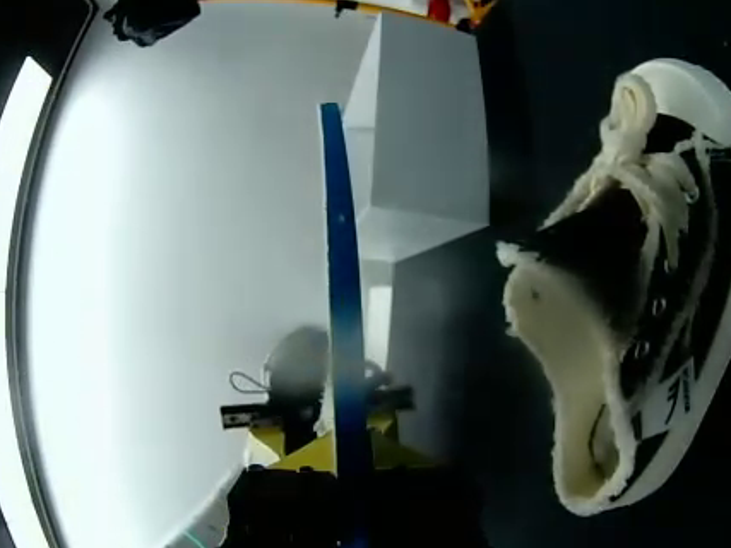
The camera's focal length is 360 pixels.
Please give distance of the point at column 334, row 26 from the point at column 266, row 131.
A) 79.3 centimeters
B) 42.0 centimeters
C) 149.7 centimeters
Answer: A
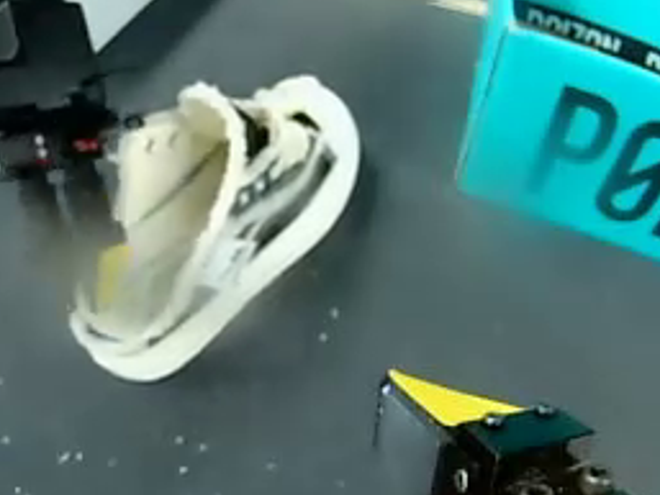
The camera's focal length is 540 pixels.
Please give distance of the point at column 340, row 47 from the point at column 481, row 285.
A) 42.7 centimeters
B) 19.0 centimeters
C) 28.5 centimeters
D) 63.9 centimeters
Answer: C
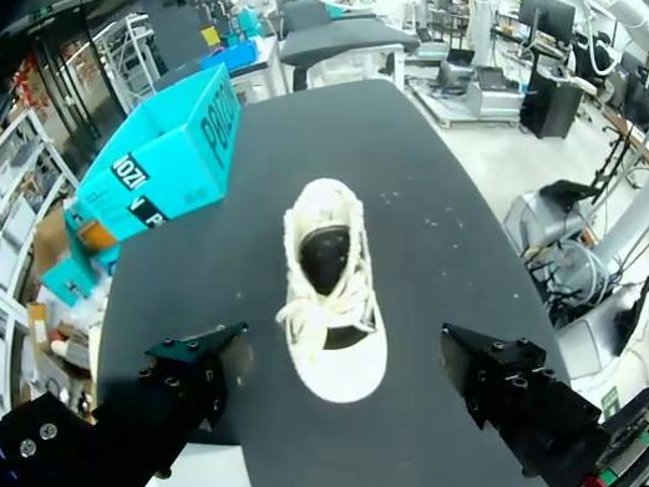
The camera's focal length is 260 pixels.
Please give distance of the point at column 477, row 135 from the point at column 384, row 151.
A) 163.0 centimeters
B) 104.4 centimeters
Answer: A
